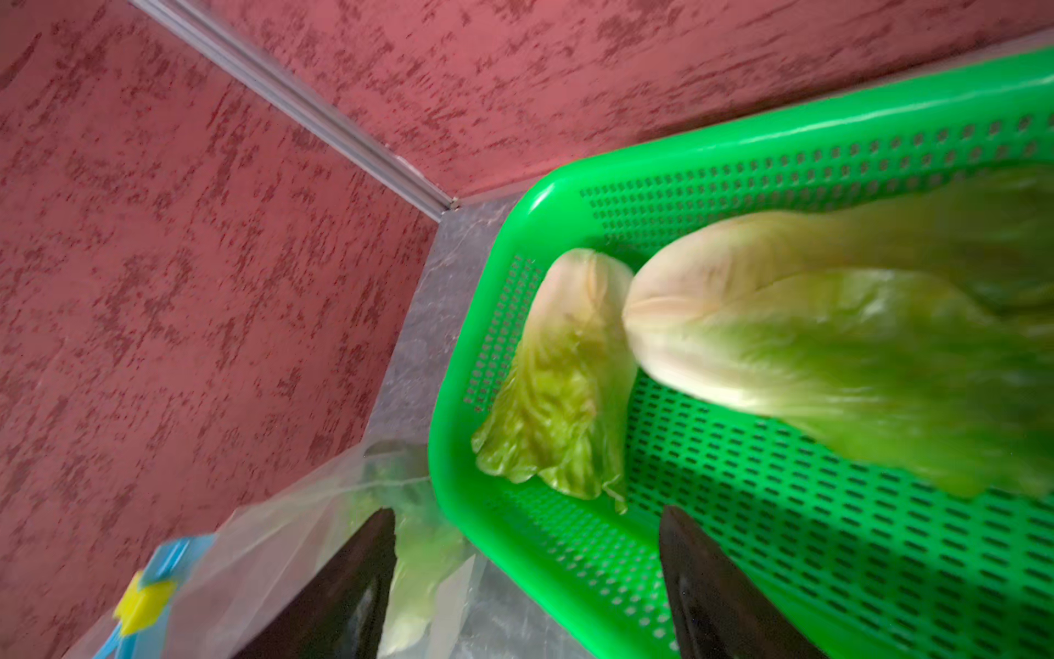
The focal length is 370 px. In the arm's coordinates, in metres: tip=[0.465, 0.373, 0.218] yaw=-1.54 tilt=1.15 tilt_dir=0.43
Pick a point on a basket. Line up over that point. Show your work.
Basket: at (797, 541)
Going straight down, the gripper lands at: (736, 549)
Offset right in the image ≈ 0.032 m
Offset up in the image ≈ 0.004 m
Image right, in the arm's axes = (cos(yaw), sin(yaw)) = (cos(-1.54), sin(-1.54)) = (0.031, -1.000)
Image up, in the arm's axes = (-sin(yaw), cos(yaw)) = (1.000, 0.031)
Move = offset right · image right + offset up · image up = 0.032 · (0.031, -1.000) + 0.004 · (1.000, 0.031) = (0.005, -0.032) m
Target = tip + move = (0.465, 0.373) + (0.005, -0.032) = (0.470, 0.341) m
Length of the move = √(0.005² + (-0.032)²) = 0.032 m
Lined up to begin with (within 0.02 m)? 0.032 ≥ 0.02, so no
